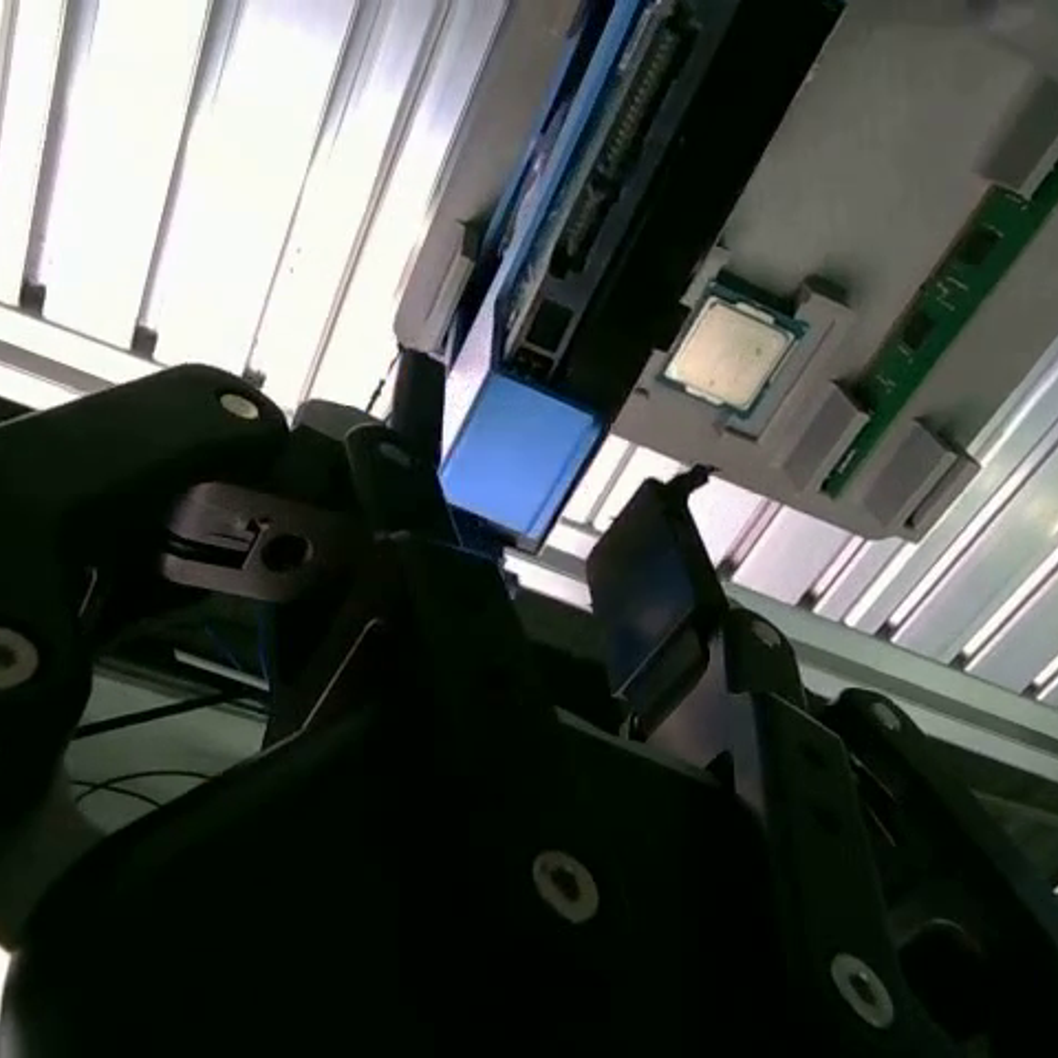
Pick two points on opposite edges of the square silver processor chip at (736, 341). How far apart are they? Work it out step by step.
Real span ≈ 3.3 cm
Edge pixels: (703, 398), (756, 309)
Apparent span = √((756 − 703)² + (398 − 309)²) = 104 px
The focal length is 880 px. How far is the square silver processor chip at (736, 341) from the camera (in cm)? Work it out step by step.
Distance = focal length × real span / apparent span = 880 × 3.3 / 104 = 27.9 cm
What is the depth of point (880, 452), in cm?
31.4
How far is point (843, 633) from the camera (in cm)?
36.7
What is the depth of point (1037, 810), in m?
1.391
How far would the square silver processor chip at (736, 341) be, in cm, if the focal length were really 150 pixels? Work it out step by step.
Distance = focal length × real span / apparent span = 150 × 3.3 / 104 = 4.8 cm
